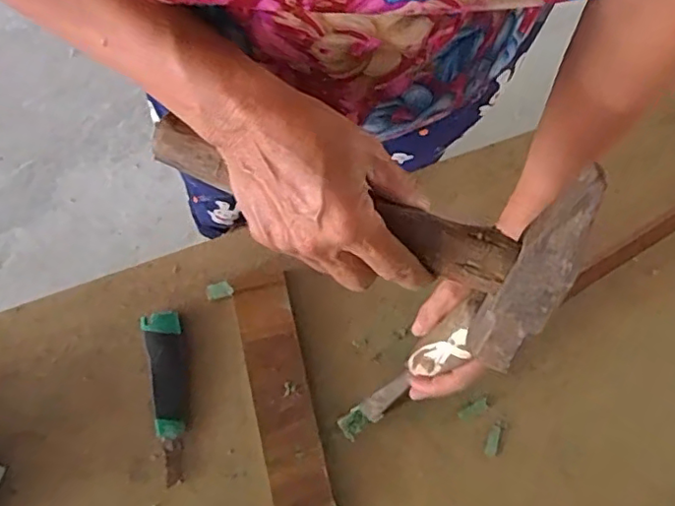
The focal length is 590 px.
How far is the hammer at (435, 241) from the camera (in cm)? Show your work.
Opposite edges: (154, 154), (599, 206)
Real size across the line of sight ~ 25.8 cm
Size in pixels = sqrt((599 - 154)**2 + (206 - 154)**2) = 448 px
Distance from the camera = focal length * real size / size in pixels = 590 * 25.8 / 448 = 34.0 cm
